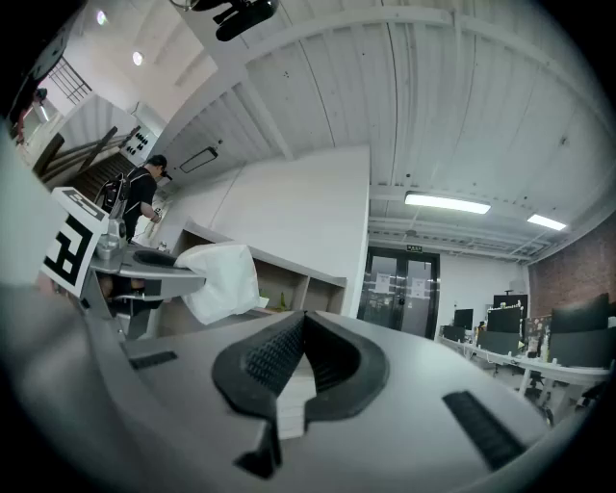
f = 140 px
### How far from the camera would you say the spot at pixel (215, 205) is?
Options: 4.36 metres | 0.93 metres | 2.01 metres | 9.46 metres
2.01 metres

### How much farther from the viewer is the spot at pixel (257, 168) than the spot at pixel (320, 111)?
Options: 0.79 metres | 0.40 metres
0.79 metres

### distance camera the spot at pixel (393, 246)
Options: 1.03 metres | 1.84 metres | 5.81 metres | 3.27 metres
3.27 metres

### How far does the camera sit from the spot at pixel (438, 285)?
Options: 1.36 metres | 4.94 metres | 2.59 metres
2.59 metres

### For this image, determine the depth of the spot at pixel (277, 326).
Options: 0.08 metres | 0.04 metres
0.08 metres

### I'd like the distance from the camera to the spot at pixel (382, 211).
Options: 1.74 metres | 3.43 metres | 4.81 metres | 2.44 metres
2.44 metres

